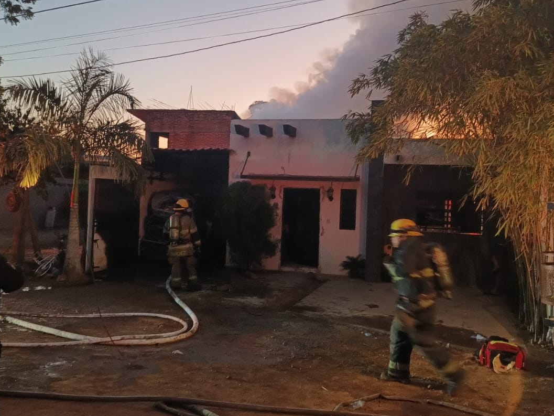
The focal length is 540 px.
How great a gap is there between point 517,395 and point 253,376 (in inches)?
103

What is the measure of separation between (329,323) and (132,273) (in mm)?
5945

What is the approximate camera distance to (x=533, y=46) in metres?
6.93

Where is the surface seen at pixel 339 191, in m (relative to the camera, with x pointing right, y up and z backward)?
(1.52, 0.41, -13.04)

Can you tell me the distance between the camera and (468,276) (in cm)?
1211

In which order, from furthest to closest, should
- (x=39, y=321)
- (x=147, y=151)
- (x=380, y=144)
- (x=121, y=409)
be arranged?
(x=147, y=151) → (x=380, y=144) → (x=39, y=321) → (x=121, y=409)

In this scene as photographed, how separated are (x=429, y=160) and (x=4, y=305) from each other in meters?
8.59

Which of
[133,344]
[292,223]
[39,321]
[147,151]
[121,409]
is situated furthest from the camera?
[292,223]

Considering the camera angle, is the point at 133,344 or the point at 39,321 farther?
the point at 39,321

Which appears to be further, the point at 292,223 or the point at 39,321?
the point at 292,223

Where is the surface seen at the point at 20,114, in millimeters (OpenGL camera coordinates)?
(-6223, 2267, -13126)

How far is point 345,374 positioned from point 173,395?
6.18 feet

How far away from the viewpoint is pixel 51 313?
8291mm

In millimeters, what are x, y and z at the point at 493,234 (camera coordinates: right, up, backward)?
(4771, -587, -11896)

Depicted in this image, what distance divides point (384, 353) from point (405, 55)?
4994 mm

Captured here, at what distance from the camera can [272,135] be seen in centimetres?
1344

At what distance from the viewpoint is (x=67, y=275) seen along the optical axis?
1078cm

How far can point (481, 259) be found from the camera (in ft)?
39.5

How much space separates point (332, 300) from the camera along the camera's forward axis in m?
9.97

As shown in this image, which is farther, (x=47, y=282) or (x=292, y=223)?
(x=292, y=223)

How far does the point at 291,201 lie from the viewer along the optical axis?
13.8m

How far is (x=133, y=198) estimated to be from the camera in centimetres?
1398

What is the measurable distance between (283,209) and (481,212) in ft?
15.2
